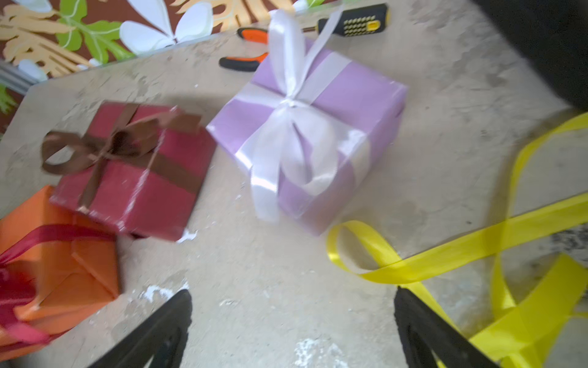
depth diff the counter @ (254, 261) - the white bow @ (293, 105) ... 2.3 inches
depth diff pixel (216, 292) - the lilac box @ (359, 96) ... 2.6 inches
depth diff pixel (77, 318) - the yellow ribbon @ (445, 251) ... 2.6 inches
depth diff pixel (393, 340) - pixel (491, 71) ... -1.8 inches
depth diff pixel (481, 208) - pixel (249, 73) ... -5.2 inches
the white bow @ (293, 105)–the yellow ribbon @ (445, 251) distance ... 7.1 inches
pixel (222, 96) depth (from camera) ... 12.6 inches
